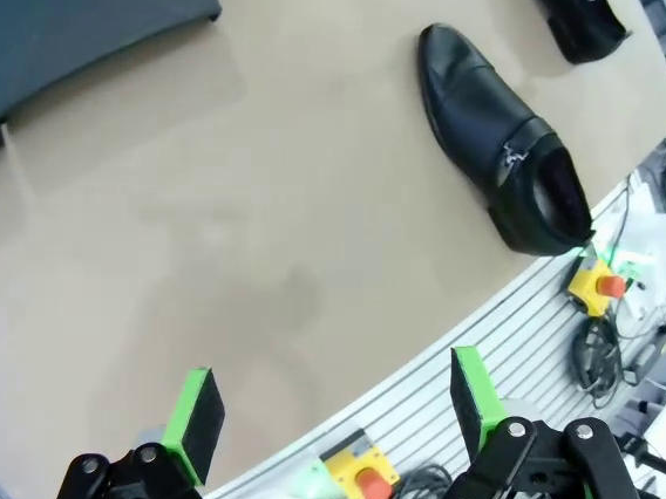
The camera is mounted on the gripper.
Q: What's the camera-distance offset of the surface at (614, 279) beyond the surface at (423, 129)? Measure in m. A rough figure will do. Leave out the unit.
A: 0.16
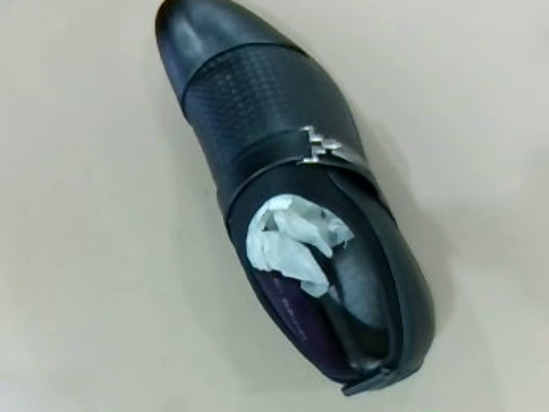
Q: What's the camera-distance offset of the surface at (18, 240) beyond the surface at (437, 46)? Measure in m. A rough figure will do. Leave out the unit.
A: 0.12
